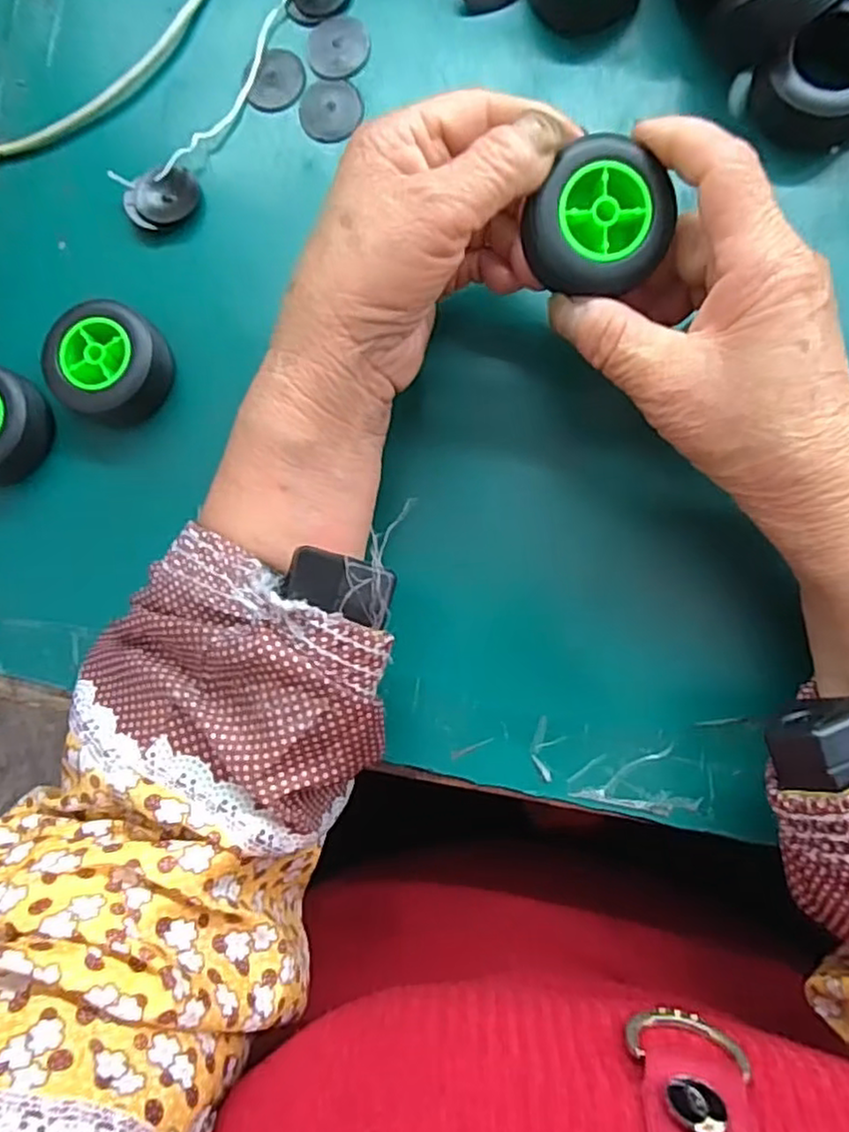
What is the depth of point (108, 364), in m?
0.277
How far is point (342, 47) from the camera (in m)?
0.297
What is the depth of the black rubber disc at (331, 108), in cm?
29.8
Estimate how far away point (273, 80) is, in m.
0.300
